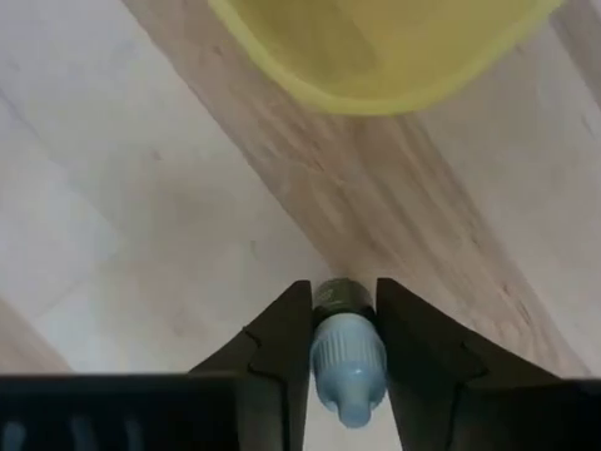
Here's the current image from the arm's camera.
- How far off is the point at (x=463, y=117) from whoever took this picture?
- About 11.4cm.
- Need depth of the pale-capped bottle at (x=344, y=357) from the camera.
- About 7.9cm.
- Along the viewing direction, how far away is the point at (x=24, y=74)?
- About 11.3cm.
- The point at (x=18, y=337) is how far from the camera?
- About 12.9cm.
